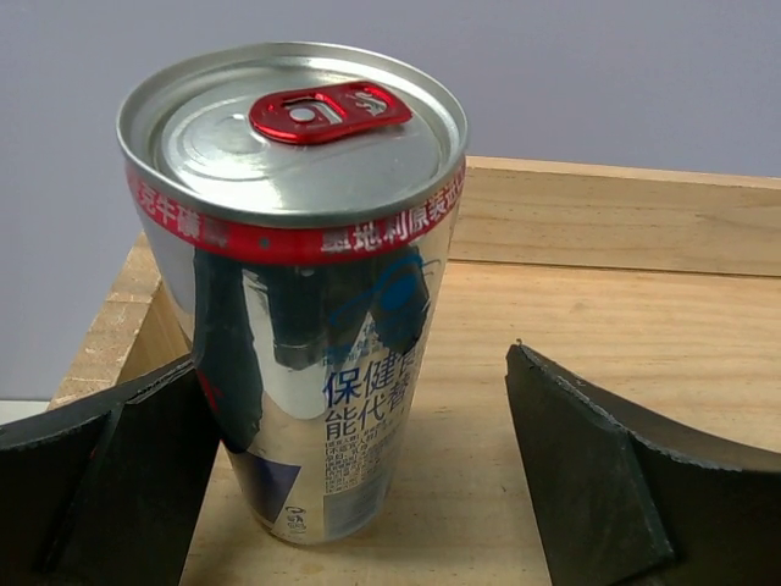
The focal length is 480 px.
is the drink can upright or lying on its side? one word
Upright
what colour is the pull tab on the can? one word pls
Red
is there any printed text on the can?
Yes, there are printed characters on it.
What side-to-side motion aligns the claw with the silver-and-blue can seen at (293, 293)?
7 millimeters left.
